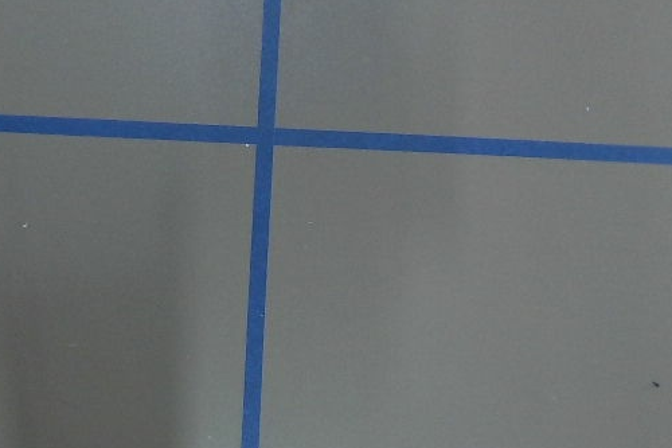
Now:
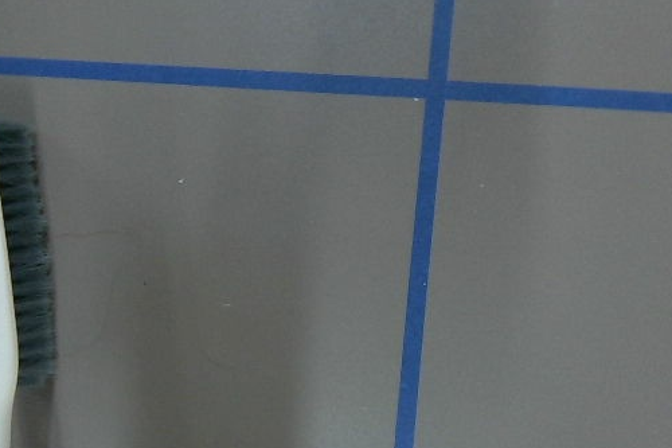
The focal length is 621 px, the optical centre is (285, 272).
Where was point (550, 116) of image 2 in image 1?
[367, 159]
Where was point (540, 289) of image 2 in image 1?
[366, 316]
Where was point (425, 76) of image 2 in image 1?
[254, 123]
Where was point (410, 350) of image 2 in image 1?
[252, 378]
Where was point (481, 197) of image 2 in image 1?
[310, 233]
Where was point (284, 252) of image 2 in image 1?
[128, 290]
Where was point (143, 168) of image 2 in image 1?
out of view
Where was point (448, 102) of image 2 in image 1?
[276, 148]
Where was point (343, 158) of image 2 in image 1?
[181, 200]
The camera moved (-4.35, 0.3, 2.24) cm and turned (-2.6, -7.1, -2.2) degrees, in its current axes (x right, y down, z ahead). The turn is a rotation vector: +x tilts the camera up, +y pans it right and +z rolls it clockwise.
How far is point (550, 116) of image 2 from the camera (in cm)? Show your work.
Same point in image 1: (367, 159)
Lens distortion: small
With the camera's turn undone = (367, 159) rotated by (2.6, 7.1, 2.2) degrees = (453, 131)
Shift in x = 453 - 550 = -97 px
Pixels from centre = 453 - 285 = 168 px
Depth = (focal length × move right - pixels from centre × move ahead) / shift = (621 × (-4.35) - 168 × 2.24) / (-97) = (-2701.35 - 376.32) / (-97) = -3077.67 / (-97) = 31.7 cm
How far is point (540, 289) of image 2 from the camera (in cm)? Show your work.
Same point in image 1: (366, 316)
Lens distortion: small
With the camera's turn undone = (366, 316) rotated by (2.6, 7.1, 2.2) degrees = (444, 293)
Shift in x = 444 - 540 = -96 px
Pixels from centre = 444 - 285 = 159 px
Depth = (focal length × move right - pixels from centre × move ahead) / shift = (621 × (-4.35) - 159 × 2.24) / (-96) = (-2701.35 - 356.16) / (-96) = -3057.51 / (-96) = 31.8 cm
